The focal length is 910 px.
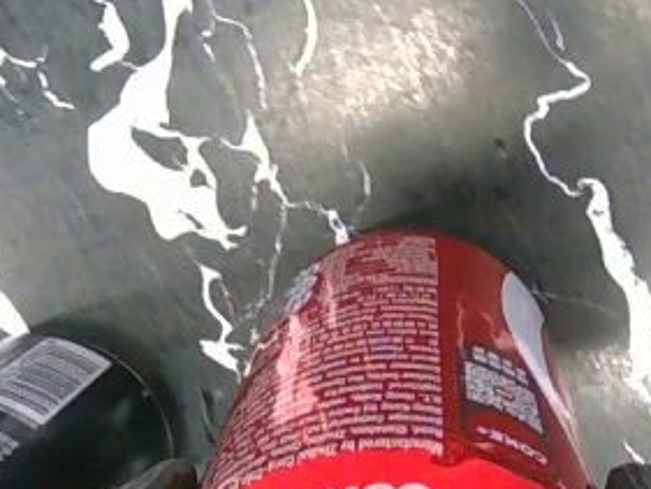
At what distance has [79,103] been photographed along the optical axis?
218mm

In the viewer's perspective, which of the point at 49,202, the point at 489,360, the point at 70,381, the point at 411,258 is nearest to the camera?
the point at 489,360

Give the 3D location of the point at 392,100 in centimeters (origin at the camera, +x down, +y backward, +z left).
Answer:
(-3.1, -20.4, -1.5)

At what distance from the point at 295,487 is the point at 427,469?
0.65 inches

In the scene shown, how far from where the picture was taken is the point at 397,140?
0.205 meters

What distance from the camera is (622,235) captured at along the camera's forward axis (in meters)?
0.199

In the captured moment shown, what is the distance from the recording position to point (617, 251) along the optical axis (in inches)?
7.88

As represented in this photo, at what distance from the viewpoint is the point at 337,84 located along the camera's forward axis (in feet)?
0.674

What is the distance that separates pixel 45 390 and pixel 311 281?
62 mm

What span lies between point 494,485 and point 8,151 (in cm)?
15.6

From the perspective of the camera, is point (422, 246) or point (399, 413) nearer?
point (399, 413)

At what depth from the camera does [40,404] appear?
0.191m

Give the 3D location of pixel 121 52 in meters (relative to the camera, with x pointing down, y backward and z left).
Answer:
(-0.041, -0.214, 0.043)

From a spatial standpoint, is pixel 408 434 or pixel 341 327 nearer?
pixel 408 434

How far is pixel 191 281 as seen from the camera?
0.222 meters

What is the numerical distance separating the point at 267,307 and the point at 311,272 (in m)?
0.037

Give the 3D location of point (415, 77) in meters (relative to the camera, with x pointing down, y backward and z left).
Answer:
(-0.035, -0.202, -0.020)

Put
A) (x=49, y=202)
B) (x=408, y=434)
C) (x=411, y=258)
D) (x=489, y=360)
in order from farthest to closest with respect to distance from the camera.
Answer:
(x=49, y=202) → (x=411, y=258) → (x=489, y=360) → (x=408, y=434)

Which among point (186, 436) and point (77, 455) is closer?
point (77, 455)

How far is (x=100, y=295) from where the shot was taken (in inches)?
8.96

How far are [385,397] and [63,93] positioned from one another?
0.127m

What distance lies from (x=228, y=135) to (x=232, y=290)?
0.036 metres

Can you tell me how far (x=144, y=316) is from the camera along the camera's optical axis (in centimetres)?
22.7
